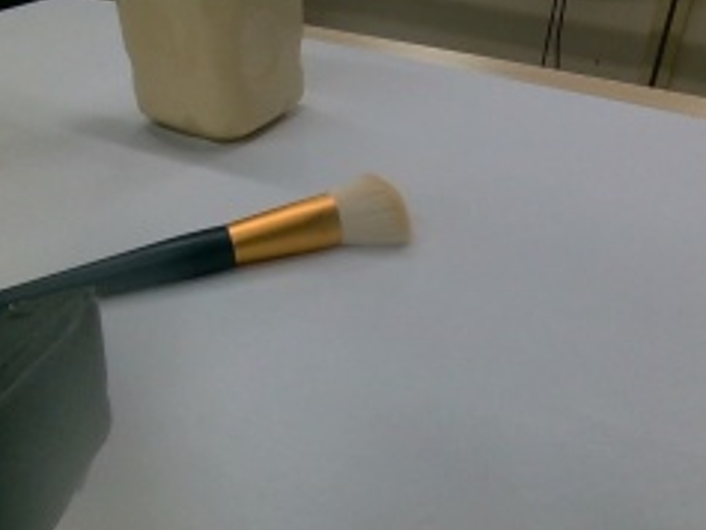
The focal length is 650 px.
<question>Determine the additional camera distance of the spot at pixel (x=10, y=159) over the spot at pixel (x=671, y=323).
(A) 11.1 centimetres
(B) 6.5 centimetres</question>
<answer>(A) 11.1 centimetres</answer>
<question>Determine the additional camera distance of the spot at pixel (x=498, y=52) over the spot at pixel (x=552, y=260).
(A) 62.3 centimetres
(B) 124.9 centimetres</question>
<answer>(B) 124.9 centimetres</answer>
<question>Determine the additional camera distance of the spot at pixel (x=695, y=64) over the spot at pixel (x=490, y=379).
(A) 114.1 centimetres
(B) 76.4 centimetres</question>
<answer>(A) 114.1 centimetres</answer>
